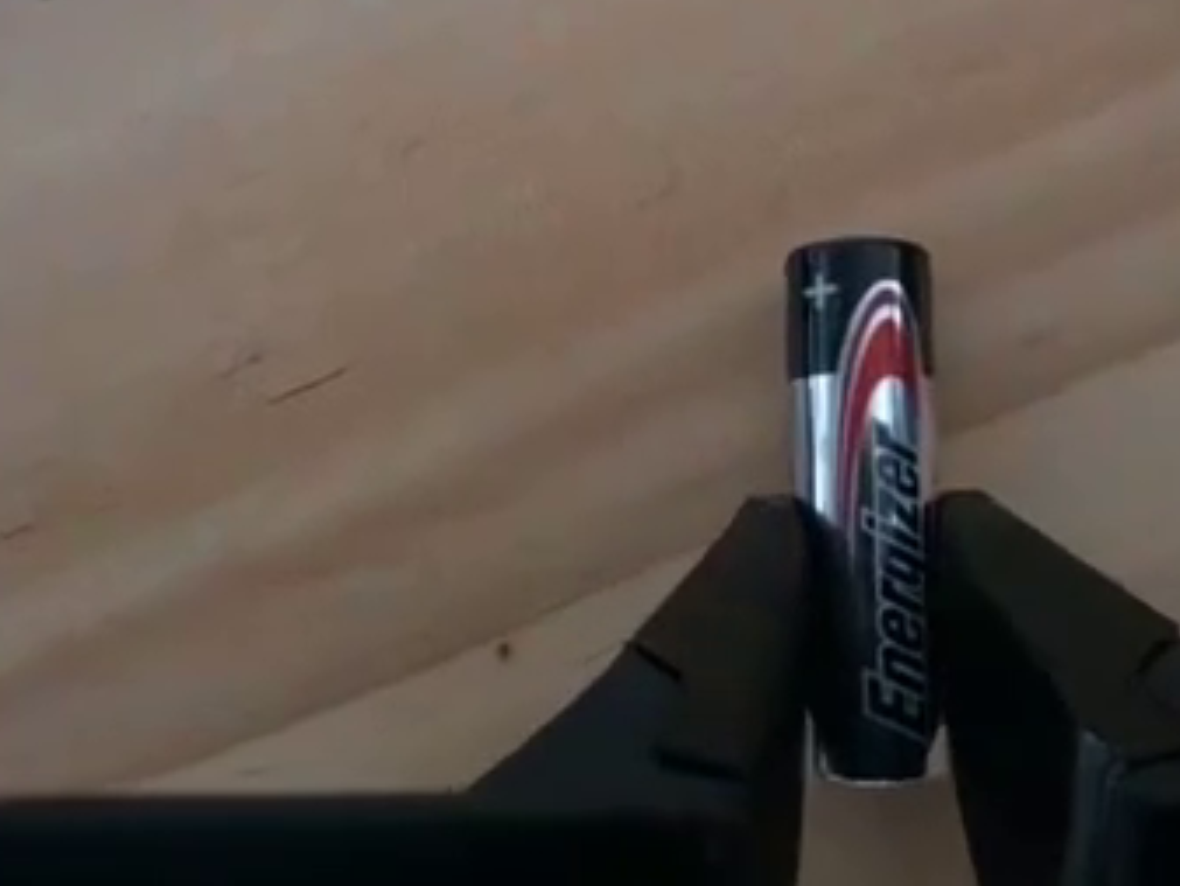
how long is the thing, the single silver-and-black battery 4.8cm
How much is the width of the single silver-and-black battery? 1.1cm
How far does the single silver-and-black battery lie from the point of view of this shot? 10.2cm
